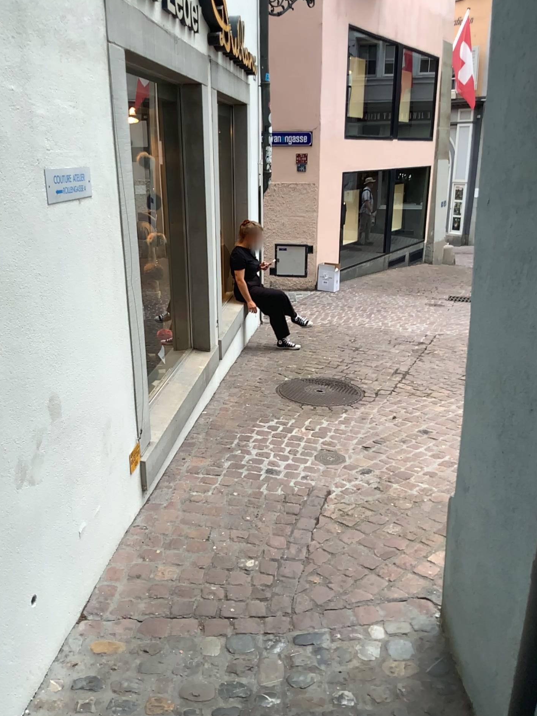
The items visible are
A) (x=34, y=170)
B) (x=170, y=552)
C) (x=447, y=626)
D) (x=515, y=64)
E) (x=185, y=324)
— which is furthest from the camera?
(x=185, y=324)

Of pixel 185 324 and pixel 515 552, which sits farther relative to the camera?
pixel 185 324

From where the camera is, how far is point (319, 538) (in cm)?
289

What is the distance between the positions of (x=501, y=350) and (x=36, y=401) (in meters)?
1.40

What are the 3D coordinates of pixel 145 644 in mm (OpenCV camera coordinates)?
(-447, 1036, 2217)

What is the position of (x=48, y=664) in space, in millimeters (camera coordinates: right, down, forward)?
(-746, 1035, 2072)

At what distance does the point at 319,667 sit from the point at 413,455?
1824mm

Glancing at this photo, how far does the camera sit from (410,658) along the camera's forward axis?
2.13 meters

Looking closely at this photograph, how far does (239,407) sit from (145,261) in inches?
51.0

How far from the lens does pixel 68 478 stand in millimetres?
2187

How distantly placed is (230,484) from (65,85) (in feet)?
7.17

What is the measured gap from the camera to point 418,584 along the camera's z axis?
2.53 metres

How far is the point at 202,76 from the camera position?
407cm

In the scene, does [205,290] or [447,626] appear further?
[205,290]

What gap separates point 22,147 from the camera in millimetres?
1751

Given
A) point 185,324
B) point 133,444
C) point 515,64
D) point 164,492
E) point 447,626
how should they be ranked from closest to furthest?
point 515,64 → point 447,626 → point 133,444 → point 164,492 → point 185,324

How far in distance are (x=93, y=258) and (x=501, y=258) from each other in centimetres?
155

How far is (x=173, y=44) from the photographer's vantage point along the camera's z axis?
336 centimetres

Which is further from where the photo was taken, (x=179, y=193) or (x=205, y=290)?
(x=205, y=290)

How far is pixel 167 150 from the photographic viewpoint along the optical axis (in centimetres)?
418

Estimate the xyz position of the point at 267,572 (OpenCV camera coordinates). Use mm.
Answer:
(-3, 930, 2645)

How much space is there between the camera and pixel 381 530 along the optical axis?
293 cm

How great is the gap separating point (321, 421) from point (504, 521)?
2.71 metres
